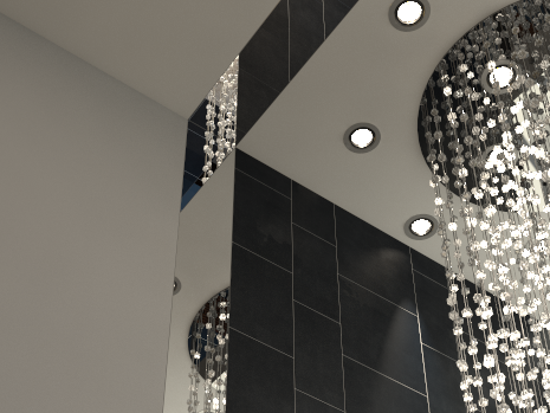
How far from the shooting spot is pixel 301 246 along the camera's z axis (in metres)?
5.32

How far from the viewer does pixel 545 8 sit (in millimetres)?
4976

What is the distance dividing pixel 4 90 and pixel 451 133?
2.22 metres

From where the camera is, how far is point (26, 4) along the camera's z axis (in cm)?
500

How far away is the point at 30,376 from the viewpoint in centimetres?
367

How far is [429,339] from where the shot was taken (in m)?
5.51

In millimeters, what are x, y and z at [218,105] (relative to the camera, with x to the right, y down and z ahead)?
(-293, -494, 5371)

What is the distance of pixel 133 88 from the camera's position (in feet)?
17.4

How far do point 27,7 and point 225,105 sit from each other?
3.51 ft

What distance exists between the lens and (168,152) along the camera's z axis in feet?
16.8

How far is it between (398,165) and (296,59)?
84cm

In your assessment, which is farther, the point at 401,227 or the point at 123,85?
the point at 401,227

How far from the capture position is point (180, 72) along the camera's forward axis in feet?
17.2

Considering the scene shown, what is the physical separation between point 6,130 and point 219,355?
1338 mm

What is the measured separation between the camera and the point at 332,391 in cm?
472

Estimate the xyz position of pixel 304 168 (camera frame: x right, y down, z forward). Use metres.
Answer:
(0.15, -0.19, 5.64)

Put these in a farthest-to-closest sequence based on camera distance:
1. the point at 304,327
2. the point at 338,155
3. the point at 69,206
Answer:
the point at 338,155
the point at 304,327
the point at 69,206

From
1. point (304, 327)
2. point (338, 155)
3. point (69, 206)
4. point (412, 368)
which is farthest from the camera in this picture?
point (338, 155)

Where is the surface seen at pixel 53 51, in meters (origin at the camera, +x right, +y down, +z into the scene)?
(-1.07, -0.73, 5.08)

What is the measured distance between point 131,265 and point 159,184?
0.61 meters

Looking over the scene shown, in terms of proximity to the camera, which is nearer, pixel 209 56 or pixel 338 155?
pixel 209 56

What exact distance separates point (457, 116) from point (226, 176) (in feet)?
3.94
